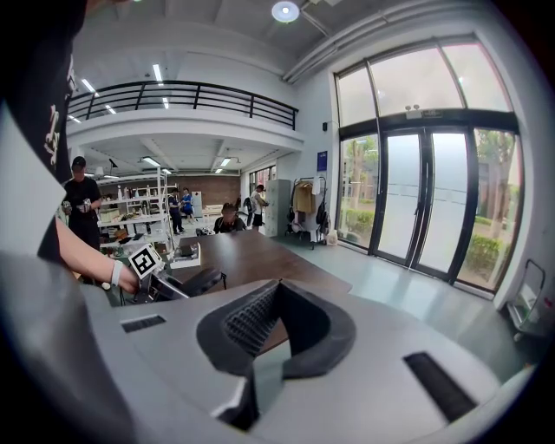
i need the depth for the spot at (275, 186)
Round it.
Approx. 377 centimeters
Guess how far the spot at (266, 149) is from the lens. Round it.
Approx. 413 centimeters
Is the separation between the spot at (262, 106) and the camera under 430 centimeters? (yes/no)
Yes
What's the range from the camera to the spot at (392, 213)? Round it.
Approx. 194 centimeters
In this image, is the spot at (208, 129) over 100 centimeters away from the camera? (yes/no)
Yes
